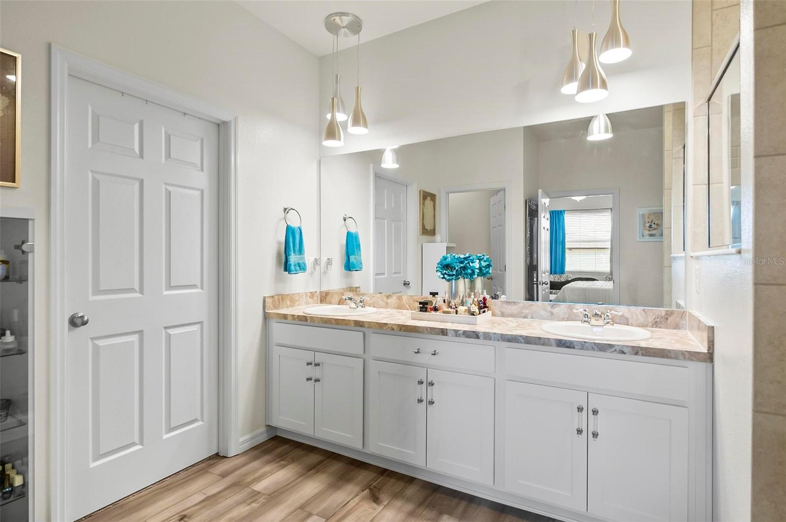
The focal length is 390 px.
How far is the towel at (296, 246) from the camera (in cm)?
272.8
